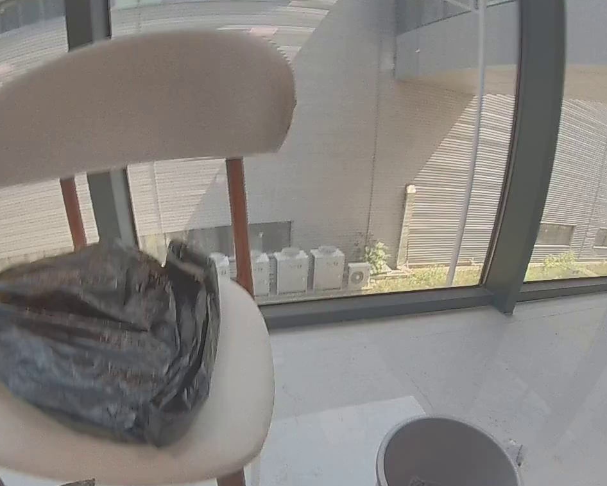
- the spot at 380,165 depth from viewpoint (centimeters): 117
- distant one of the spot at 27,350, the spot at 489,269: spot at 489,269
- which nearer the spot at 294,278 or the spot at 269,106: spot at 269,106
- camera-to-spot at 212,456 distance (centimeters): 21
